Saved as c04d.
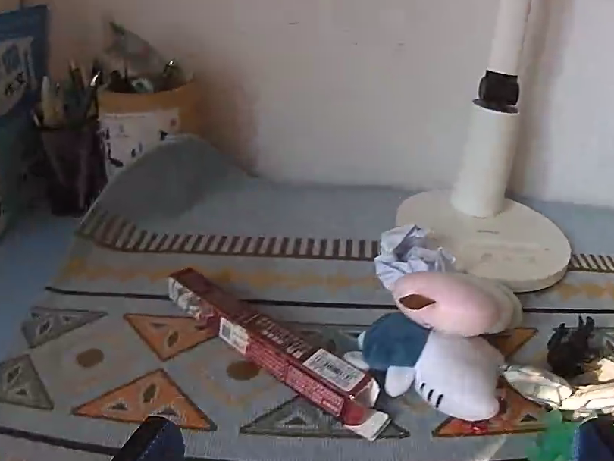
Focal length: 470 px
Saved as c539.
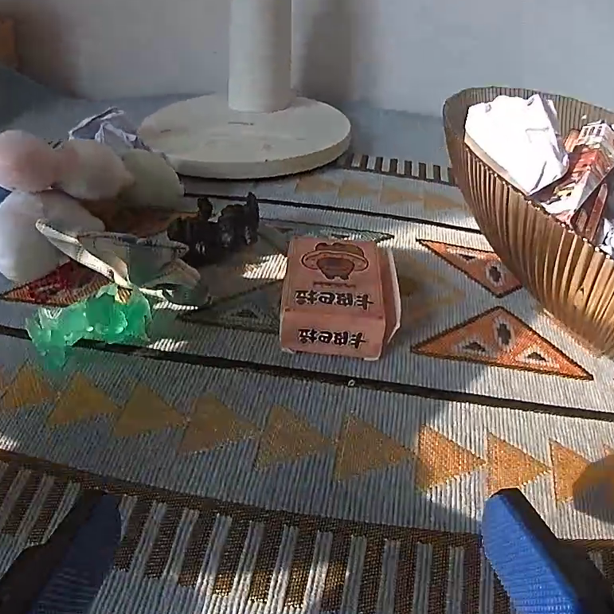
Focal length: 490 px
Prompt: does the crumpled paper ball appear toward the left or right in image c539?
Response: Left

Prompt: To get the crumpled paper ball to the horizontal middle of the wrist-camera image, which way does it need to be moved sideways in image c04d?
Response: Left

